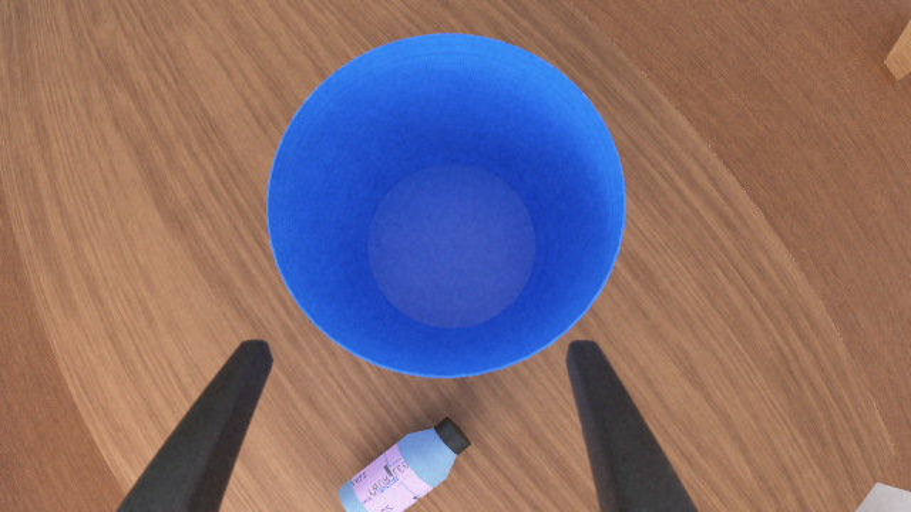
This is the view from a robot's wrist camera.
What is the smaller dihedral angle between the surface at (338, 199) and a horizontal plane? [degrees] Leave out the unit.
78

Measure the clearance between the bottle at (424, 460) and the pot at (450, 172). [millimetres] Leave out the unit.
59

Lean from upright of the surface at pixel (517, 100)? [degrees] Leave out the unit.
5

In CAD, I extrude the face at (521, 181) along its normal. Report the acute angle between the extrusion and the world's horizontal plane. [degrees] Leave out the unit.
21

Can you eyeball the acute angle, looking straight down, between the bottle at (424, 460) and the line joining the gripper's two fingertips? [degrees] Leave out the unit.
40

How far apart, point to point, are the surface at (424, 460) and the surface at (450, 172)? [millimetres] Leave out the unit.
239

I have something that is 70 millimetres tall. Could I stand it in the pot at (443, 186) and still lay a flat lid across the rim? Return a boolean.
true

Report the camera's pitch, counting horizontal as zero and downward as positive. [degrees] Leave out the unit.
80

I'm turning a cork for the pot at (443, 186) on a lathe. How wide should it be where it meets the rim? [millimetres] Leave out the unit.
194

